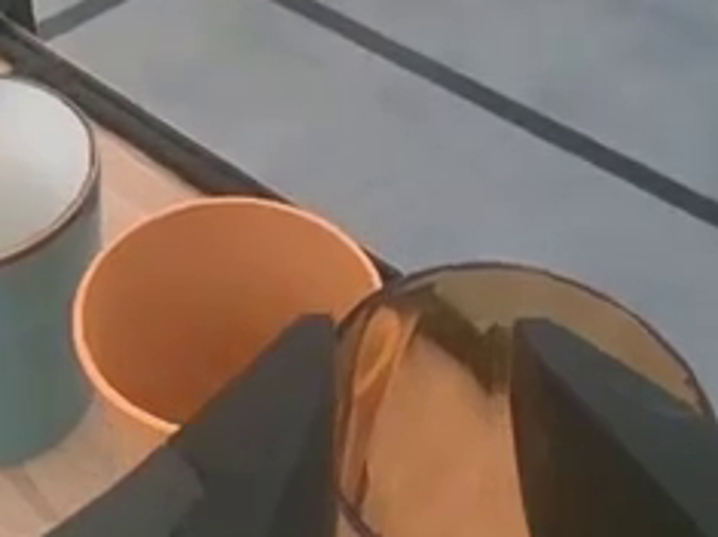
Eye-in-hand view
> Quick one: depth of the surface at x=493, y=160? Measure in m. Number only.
2.064
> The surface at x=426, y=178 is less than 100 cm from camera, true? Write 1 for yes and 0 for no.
0
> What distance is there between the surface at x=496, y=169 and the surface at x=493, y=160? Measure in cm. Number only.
3.0
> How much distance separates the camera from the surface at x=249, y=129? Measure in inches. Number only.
81.1
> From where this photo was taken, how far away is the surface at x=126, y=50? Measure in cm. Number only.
219.7
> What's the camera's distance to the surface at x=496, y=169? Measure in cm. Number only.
204.2
